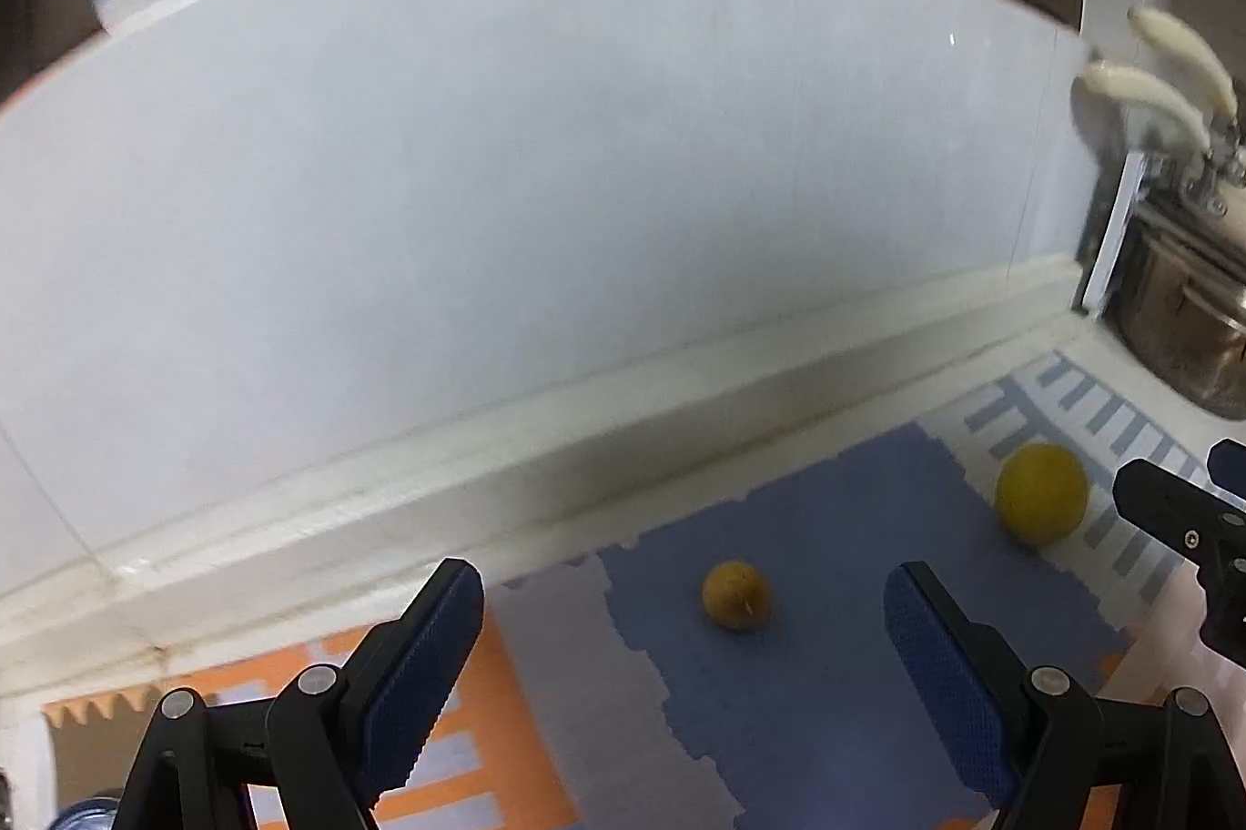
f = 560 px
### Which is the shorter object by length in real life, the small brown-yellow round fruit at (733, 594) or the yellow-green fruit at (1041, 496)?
the small brown-yellow round fruit

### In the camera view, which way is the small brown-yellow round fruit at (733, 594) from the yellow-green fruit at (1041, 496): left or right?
left

